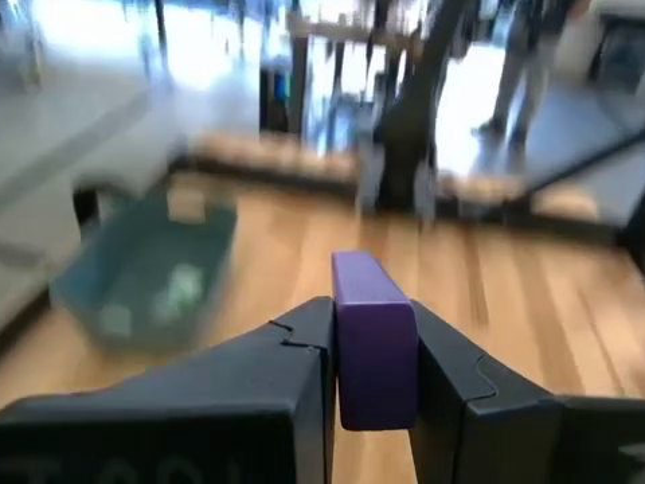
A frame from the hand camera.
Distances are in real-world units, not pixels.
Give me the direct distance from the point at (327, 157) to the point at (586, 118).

Somewhere around 153.4 in.

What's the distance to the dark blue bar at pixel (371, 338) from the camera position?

3.2 in, roughly.

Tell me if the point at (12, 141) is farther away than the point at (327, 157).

Yes.

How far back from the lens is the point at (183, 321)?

Depth: 15.6 in.

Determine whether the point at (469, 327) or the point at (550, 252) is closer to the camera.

The point at (469, 327) is nearer the lens.

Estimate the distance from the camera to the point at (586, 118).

I'd estimate 150.6 in.

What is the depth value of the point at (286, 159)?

It's about 32.1 in away.

